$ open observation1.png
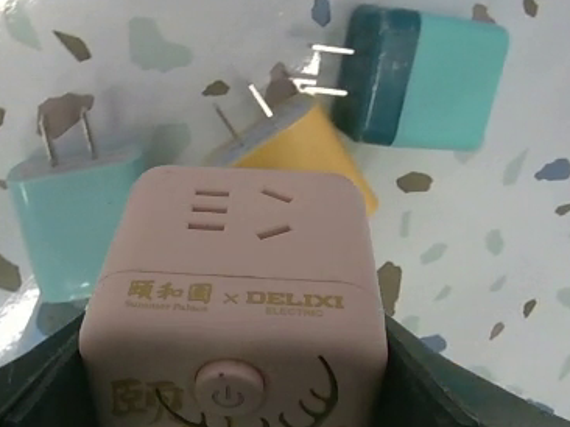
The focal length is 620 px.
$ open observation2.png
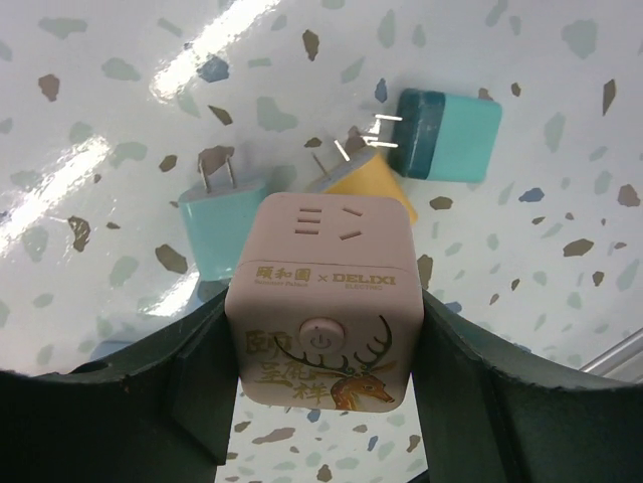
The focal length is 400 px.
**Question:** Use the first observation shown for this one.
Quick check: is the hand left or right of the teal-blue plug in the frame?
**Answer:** left

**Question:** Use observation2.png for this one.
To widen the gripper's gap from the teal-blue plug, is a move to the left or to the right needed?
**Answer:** left

